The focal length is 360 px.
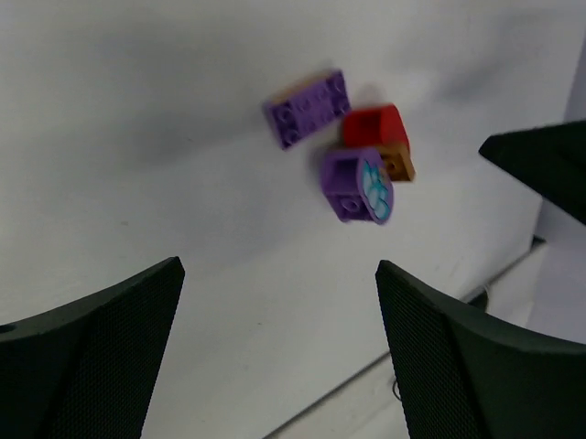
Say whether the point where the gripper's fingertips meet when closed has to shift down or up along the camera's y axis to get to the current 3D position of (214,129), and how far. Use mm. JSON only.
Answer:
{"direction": "up", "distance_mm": 76}

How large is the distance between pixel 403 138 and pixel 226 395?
0.873 feet

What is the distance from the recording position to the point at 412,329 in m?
0.105

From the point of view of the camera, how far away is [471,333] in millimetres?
75

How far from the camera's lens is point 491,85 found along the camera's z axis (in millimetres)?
376

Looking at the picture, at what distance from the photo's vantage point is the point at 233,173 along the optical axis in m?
0.243

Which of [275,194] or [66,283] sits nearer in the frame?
[66,283]

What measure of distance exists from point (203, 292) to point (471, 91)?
32.2 centimetres

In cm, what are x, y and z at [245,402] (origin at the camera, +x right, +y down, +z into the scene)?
(-4.3, 17.0, 33.5)

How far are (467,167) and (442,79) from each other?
121 mm

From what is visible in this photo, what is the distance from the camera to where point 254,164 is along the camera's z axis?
0.249 metres

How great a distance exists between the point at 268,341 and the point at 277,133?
185 millimetres

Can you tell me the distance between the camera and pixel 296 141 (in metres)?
0.240

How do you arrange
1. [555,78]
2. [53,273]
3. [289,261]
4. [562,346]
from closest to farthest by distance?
[562,346], [53,273], [289,261], [555,78]

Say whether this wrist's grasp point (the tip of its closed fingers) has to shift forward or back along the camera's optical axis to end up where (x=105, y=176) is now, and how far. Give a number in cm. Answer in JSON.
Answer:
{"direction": "forward", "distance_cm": 5.0}

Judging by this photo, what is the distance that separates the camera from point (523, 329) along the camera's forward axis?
80 millimetres

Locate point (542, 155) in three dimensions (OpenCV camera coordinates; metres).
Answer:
(0.131, -0.035, 0.185)

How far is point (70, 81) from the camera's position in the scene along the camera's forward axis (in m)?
0.175

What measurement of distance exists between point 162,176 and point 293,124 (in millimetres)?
90

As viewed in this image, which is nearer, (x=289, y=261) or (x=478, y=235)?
(x=289, y=261)

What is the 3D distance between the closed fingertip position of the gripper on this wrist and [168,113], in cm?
11.8

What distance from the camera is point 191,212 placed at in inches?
9.29

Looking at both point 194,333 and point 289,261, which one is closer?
point 194,333

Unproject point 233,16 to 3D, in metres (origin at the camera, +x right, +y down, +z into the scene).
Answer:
(-0.034, -0.120, 0.207)

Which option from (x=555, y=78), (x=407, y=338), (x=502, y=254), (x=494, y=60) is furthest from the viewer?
(x=502, y=254)

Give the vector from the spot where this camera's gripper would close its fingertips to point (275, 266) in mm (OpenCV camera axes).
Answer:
(-8, 19, 145)

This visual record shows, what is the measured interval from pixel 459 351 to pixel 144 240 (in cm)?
19.7
